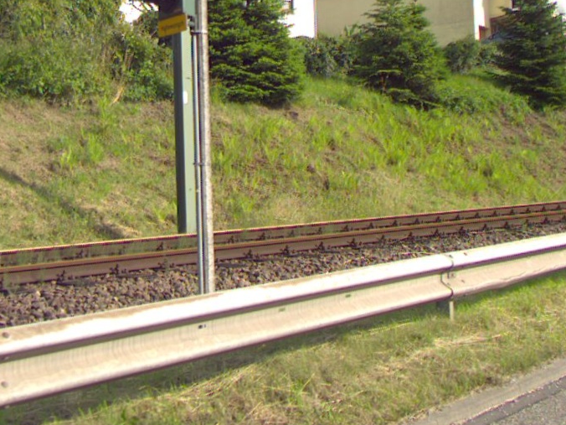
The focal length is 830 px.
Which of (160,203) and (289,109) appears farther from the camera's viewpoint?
(289,109)

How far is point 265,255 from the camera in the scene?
31.3 feet

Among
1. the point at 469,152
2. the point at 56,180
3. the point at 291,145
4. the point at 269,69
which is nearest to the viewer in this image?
the point at 56,180

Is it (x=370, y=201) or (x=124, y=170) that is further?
(x=370, y=201)

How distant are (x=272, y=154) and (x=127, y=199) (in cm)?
550

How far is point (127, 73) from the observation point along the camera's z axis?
66.3 ft

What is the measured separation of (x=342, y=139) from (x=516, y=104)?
12042mm

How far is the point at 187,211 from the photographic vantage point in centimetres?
1433

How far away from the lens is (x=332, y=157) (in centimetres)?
2275

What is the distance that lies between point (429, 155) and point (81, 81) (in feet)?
37.1

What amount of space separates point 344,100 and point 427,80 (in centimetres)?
533

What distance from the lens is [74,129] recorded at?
17.4m

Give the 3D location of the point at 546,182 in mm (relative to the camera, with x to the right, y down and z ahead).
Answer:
(7877, -992, 28758)

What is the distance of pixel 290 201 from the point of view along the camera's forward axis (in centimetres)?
1915

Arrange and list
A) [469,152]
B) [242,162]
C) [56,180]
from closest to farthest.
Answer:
[56,180] → [242,162] → [469,152]

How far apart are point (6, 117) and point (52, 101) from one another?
1770mm

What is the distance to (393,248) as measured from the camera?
1034cm

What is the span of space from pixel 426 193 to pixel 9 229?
1268 cm

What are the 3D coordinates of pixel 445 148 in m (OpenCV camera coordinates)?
(4.52, -1.84, 26.05)

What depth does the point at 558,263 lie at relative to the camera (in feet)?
25.1

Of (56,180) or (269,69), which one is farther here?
(269,69)

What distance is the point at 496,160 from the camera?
2745 cm

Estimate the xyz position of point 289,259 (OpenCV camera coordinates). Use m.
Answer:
(0.04, 0.47, 9.15)
